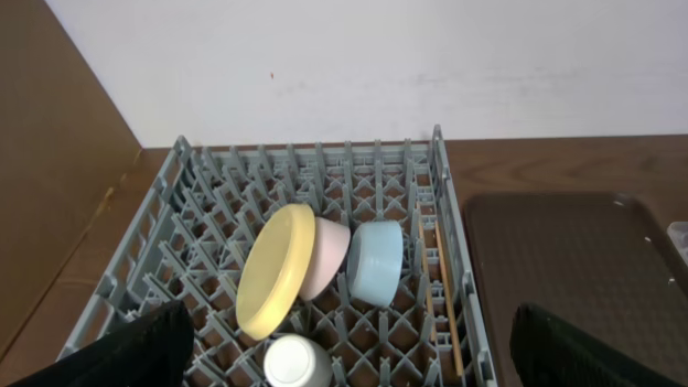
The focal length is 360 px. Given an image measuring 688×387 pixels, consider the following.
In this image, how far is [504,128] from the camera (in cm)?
72.5

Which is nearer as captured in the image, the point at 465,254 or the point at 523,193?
the point at 465,254

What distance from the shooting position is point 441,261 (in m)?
0.542

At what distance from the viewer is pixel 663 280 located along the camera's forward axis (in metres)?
0.508

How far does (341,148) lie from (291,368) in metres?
0.444

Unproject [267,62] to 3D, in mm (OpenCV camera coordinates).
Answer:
(-140, -240, 657)

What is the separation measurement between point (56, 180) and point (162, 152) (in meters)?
0.224

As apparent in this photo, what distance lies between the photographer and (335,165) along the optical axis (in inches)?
28.16

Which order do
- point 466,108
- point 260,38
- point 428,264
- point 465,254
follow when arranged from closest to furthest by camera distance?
point 465,254, point 428,264, point 260,38, point 466,108

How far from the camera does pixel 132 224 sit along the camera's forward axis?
0.542m

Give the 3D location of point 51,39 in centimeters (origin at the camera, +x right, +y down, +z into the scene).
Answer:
(-50.2, -26.5, 61.3)

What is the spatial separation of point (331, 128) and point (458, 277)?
1.365ft

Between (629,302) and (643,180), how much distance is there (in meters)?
0.270

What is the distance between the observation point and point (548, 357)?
7.6cm

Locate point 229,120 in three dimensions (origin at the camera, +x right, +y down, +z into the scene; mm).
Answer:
(-240, -153, 757)

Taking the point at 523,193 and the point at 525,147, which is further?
the point at 525,147

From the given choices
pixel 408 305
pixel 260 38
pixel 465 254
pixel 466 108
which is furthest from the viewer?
pixel 466 108

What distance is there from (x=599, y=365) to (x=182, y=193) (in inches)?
27.53

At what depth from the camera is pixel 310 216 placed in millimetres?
442

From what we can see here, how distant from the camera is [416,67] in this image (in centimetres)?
64.4

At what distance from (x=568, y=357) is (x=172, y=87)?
78.3 centimetres

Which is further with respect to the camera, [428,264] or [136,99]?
[136,99]

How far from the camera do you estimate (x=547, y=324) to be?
0.077 metres
